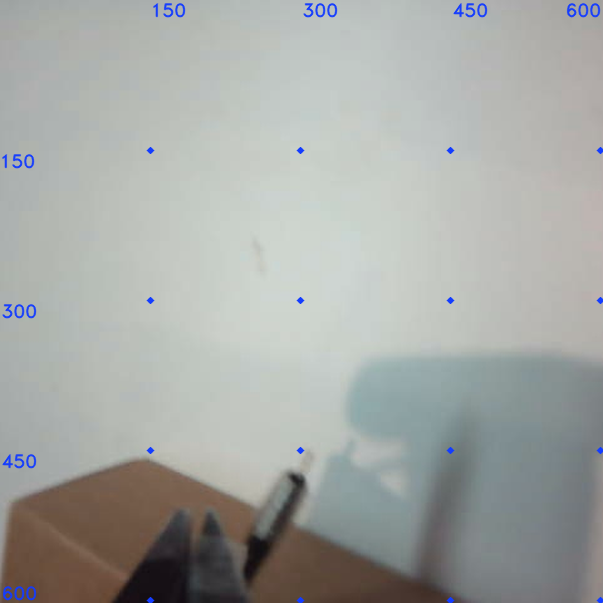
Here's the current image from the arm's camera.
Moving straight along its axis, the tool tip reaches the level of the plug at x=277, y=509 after 3.7 centimeters.
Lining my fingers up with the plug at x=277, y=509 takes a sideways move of 1.6 centimeters to the right.
